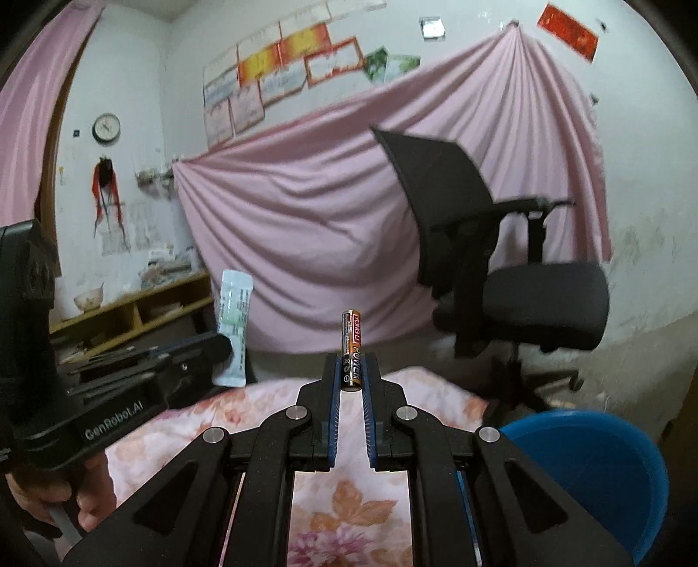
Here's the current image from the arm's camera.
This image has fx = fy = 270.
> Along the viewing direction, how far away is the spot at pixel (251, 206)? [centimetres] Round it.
110
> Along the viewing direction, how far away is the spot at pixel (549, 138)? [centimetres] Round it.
67
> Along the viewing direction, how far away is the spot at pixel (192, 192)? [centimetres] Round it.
115
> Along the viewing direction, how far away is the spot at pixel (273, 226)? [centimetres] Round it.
109
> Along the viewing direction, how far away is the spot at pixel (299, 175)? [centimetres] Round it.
100
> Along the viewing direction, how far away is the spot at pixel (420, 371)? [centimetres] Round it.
34
